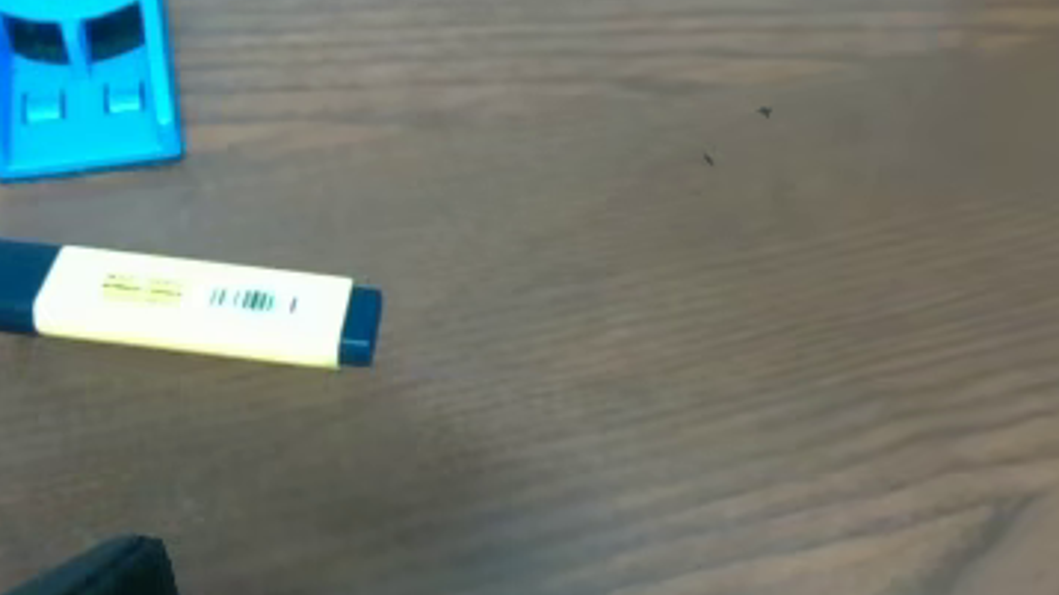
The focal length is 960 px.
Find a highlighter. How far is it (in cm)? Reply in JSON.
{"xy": [19, 288], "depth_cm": 23.6}
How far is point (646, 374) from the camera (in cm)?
27.0
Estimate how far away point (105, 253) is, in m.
0.248
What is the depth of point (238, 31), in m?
0.341
